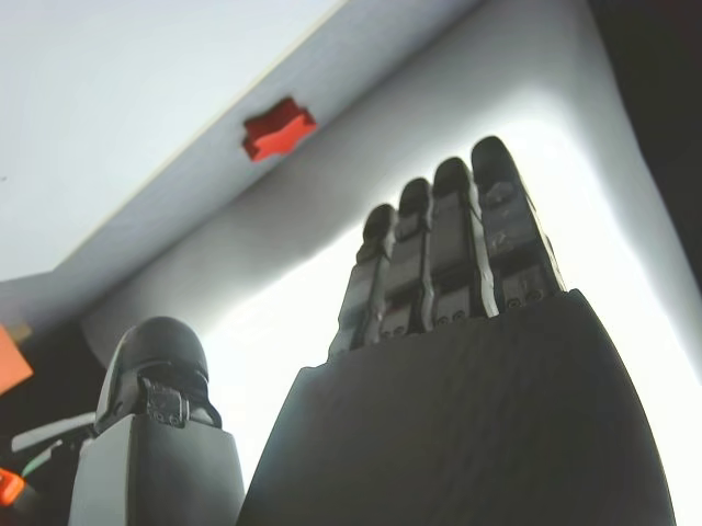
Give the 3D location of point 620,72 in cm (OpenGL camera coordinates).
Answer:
(20.4, 17.3, -29.6)

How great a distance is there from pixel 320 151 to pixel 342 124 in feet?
0.11

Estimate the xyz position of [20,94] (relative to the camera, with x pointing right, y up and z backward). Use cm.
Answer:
(-13.0, 6.8, -12.8)

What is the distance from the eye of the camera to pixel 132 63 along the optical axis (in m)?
0.14

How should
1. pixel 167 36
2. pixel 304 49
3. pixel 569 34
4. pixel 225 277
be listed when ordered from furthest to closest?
pixel 225 277 → pixel 569 34 → pixel 304 49 → pixel 167 36

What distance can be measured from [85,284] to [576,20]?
1.716ft

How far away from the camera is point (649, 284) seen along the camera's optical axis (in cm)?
34.2

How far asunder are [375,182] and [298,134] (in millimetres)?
93

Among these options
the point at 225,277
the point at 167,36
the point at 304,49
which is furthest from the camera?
the point at 225,277

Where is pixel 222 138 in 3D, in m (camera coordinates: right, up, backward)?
(-0.110, 0.101, -0.259)

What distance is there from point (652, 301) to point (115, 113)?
0.44 meters

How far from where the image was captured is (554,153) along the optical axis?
0.32 meters

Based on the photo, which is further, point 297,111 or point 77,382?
point 77,382

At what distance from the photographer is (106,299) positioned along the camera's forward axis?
0.47 meters

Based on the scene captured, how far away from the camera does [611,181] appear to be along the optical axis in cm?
32.1

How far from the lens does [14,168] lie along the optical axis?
16.0 centimetres

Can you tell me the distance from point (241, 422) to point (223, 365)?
85 mm

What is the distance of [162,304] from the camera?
453mm

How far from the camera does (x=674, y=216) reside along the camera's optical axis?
0.32 metres

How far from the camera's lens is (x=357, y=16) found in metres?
0.21

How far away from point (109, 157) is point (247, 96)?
0.282 feet

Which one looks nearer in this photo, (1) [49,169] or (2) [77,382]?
(1) [49,169]

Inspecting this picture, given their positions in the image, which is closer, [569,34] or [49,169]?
[49,169]
